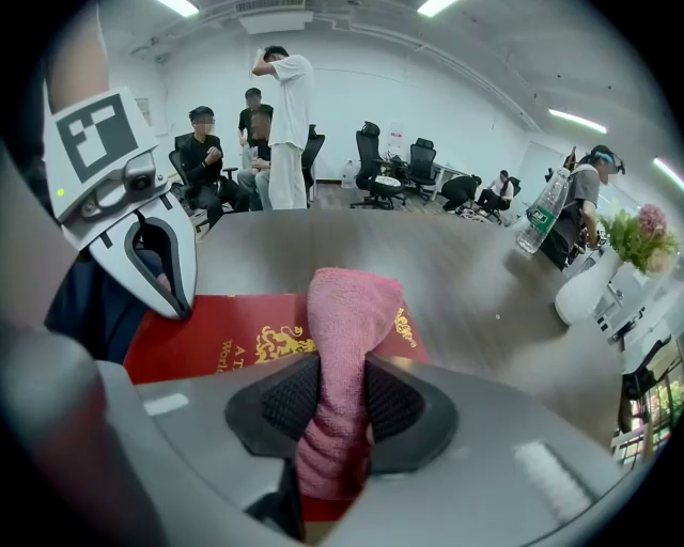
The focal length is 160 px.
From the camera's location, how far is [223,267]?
0.733ft

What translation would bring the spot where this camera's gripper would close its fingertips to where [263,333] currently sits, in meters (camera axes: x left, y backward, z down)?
(0.056, -0.012, -0.004)

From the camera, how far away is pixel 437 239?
337mm

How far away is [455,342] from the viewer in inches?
6.54

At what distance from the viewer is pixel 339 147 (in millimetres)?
2455

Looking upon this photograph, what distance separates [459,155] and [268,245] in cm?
410.7

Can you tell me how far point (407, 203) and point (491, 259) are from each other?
264.7 centimetres

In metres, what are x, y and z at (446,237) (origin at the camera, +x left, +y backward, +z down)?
(-0.255, -0.351, -0.088)

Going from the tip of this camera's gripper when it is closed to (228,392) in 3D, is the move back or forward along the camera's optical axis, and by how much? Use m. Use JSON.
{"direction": "back", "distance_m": 0.063}

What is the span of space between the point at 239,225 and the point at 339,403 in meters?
0.370

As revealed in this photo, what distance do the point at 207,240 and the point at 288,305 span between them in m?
0.279

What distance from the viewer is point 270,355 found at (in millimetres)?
107

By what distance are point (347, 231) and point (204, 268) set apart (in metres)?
0.270

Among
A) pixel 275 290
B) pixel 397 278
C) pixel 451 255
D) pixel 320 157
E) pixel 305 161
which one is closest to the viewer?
pixel 275 290

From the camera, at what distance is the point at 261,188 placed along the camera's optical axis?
1.322 meters

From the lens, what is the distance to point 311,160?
1.566 m

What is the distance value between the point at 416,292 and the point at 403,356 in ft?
0.434

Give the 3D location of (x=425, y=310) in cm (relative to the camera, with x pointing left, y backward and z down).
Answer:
(-11.2, -19.9, 4.9)

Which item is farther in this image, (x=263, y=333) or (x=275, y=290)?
(x=275, y=290)

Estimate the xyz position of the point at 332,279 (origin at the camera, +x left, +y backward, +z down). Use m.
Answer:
(0.007, -0.121, 0.004)

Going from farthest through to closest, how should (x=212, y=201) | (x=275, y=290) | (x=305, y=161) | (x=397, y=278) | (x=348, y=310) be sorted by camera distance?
1. (x=305, y=161)
2. (x=212, y=201)
3. (x=397, y=278)
4. (x=275, y=290)
5. (x=348, y=310)

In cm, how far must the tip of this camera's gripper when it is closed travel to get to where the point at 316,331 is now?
1.6

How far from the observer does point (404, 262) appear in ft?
0.876

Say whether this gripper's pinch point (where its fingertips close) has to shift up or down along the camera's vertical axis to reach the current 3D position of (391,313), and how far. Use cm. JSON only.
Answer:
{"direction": "up", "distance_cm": 2.3}

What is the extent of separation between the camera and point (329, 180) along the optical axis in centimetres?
281.7

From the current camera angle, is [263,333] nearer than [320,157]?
Yes

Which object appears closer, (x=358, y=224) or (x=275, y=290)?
(x=275, y=290)
